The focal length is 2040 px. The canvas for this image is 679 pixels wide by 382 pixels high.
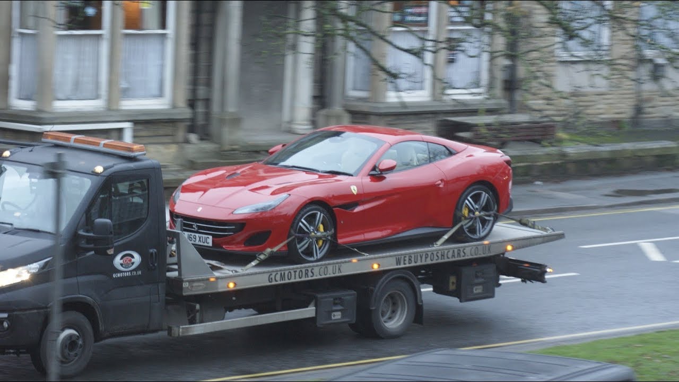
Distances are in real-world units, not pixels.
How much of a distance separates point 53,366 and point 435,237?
10.1 metres

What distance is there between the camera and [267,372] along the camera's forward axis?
63.0 feet

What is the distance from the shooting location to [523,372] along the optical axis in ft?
28.7

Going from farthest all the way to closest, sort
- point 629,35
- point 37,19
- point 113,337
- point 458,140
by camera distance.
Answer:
point 458,140 → point 37,19 → point 629,35 → point 113,337

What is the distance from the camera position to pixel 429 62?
46.6 metres

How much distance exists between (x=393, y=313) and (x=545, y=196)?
19.9 m

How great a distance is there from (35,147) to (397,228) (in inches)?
177

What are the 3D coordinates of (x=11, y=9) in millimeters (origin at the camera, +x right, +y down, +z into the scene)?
(-5936, -3287, 36844)

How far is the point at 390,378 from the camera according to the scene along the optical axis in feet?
28.5

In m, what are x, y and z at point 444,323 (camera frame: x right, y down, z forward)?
(1.23, 1.56, 23.95)

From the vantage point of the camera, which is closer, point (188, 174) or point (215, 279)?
point (215, 279)

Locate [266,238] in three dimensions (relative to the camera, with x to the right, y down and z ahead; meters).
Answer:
(-0.70, 0.46, 19.58)

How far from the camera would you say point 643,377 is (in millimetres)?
17141

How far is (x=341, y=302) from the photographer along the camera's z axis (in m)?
20.9

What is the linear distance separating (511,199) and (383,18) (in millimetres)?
21259

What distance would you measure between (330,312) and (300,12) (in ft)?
77.7

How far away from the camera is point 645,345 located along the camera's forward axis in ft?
66.2

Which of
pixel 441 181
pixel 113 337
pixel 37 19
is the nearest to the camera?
pixel 113 337

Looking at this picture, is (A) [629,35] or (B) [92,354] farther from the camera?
(A) [629,35]

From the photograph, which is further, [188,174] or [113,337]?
[188,174]

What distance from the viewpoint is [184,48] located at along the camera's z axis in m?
39.9

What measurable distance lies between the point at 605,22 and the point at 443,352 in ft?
66.0

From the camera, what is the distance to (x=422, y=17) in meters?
47.5
